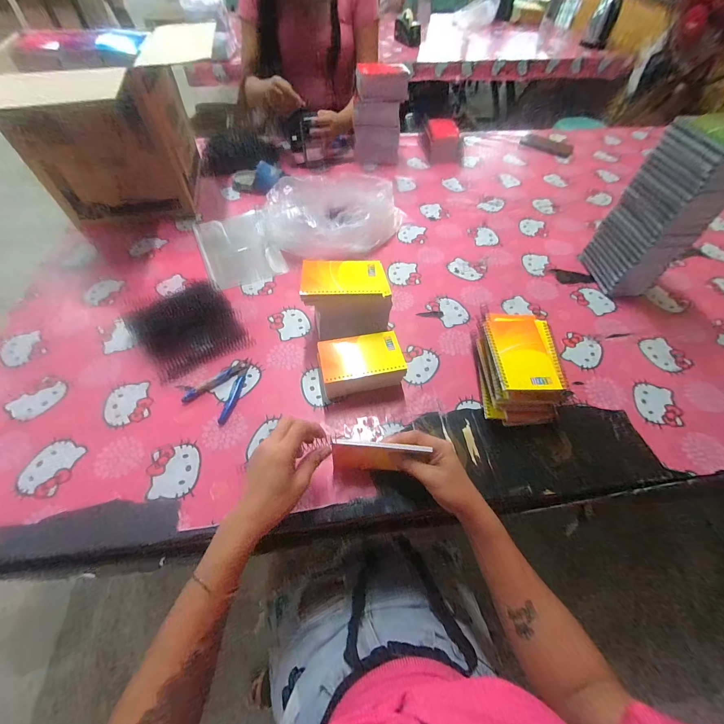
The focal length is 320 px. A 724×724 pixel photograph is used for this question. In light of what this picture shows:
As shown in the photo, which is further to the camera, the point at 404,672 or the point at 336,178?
the point at 336,178

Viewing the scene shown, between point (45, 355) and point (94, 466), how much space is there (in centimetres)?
28.2

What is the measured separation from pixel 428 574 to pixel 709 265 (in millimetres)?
984

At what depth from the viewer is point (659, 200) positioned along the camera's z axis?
0.590 meters

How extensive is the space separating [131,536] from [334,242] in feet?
2.084

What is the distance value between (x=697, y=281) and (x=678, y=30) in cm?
172.4

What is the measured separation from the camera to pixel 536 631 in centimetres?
36.5

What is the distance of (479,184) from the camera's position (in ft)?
3.255

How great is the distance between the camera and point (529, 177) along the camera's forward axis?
102.2 centimetres

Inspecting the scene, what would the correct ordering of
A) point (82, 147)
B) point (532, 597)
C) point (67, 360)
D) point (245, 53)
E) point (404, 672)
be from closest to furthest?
point (404, 672) → point (532, 597) → point (67, 360) → point (82, 147) → point (245, 53)

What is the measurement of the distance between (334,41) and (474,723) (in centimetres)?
147.9

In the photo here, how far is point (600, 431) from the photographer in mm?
520

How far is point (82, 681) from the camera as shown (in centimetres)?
102.7

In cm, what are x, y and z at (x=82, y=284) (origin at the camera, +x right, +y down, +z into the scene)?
(-61.4, -16.9, 70.7)

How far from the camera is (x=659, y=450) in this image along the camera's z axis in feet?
1.696

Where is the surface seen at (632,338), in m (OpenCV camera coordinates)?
(0.546, -0.048, 0.652)

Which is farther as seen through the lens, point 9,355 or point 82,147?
point 82,147

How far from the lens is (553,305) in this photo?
690 mm

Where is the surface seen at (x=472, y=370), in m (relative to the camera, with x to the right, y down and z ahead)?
(0.201, 0.015, 0.586)

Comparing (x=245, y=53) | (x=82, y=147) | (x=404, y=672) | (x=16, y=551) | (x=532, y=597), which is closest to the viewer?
(x=404, y=672)

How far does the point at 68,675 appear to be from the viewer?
3.366 ft

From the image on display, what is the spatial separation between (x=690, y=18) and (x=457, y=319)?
6.679 feet

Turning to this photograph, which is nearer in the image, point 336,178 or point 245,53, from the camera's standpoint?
point 336,178
